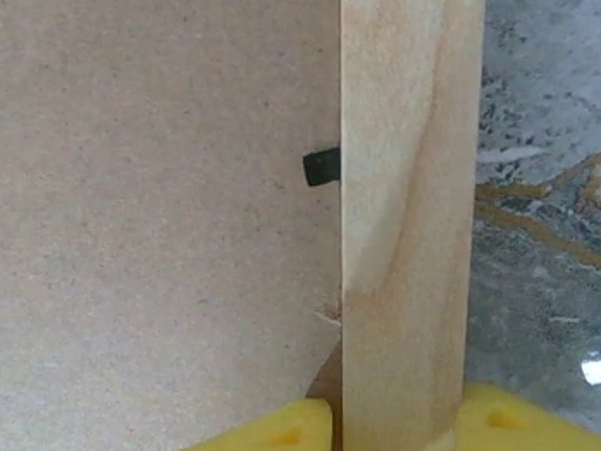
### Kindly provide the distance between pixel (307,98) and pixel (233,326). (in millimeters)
37 millimeters.

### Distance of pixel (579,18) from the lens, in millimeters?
78 millimeters.

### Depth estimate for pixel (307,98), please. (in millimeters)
92 millimeters.

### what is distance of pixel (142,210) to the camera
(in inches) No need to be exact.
4 inches.

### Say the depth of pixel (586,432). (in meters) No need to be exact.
0.08 meters.

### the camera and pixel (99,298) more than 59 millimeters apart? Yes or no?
Yes.

